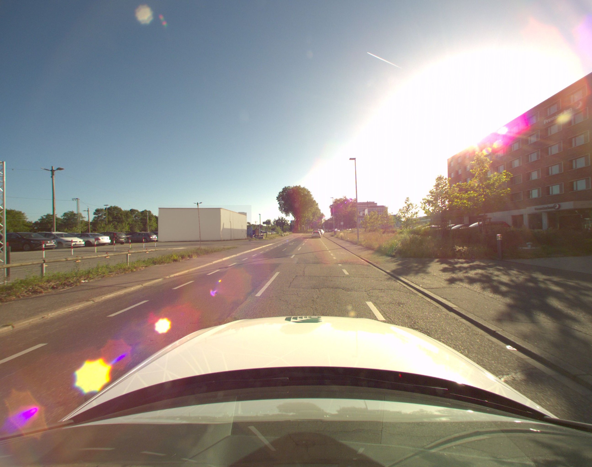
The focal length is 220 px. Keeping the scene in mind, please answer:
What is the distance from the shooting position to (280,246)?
783 inches

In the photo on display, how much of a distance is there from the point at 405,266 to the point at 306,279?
14.3ft

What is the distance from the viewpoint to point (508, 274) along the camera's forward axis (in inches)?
259

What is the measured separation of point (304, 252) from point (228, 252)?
218 inches

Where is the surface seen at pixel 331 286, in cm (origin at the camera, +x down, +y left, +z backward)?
(143, -85, -594)

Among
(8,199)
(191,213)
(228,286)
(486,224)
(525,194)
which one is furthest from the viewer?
(525,194)

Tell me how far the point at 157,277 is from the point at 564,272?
12.9m

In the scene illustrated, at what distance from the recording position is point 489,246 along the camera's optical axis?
11.5 metres

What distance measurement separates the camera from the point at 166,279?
302 inches

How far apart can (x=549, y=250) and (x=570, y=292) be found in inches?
294

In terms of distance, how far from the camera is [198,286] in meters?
6.27

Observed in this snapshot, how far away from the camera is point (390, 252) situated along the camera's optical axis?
12.5 metres

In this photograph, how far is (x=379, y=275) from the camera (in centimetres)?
735

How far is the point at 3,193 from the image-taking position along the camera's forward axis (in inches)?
248

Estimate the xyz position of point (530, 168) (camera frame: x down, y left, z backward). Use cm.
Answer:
(-1049, -3848, -3701)

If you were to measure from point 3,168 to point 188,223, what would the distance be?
73.5 meters

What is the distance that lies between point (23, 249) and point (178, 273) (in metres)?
20.2

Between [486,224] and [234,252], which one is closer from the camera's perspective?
[234,252]

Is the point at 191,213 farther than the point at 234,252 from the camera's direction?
Yes

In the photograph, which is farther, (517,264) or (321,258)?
(321,258)

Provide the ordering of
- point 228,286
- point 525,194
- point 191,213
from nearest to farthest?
point 228,286
point 191,213
point 525,194

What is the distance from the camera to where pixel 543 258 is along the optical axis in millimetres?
8796

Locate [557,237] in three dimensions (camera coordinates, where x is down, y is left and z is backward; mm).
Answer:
(249, -11707, -10059)
